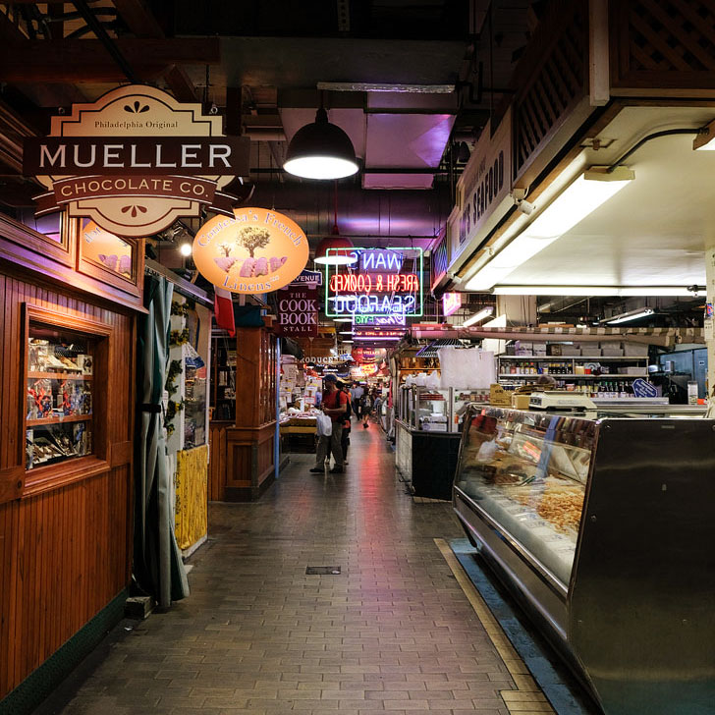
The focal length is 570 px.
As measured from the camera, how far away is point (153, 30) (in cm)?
364

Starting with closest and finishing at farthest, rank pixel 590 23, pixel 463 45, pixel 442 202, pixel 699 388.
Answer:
1. pixel 590 23
2. pixel 463 45
3. pixel 442 202
4. pixel 699 388

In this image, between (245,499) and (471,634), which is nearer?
(471,634)

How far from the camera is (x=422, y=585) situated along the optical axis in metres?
5.58

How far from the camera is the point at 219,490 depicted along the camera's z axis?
383 inches

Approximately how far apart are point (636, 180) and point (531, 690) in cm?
325

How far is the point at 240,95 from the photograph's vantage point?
515cm

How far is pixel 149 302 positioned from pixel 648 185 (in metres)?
4.10

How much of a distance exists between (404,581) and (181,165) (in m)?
4.41

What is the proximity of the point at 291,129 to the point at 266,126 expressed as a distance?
86cm

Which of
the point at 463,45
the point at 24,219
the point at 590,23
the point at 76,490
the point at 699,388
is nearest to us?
the point at 590,23

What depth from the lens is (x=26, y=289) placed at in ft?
11.1

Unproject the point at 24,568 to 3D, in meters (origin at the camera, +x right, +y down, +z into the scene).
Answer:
(-1.98, 1.25, 3.38)

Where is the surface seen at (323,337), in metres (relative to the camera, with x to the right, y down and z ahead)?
(-1.10, -0.65, 18.42)

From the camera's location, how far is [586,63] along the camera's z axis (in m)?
2.53

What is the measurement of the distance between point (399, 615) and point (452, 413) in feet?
17.1

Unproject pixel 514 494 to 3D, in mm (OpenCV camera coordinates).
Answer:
(1444, 1263, 5250)

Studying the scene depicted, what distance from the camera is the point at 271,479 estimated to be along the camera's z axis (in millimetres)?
11359

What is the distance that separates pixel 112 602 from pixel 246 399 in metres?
5.46

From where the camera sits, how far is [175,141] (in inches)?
128

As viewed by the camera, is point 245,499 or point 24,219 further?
point 245,499

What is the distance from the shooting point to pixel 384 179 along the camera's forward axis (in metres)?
8.44

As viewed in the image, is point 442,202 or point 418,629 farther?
point 442,202
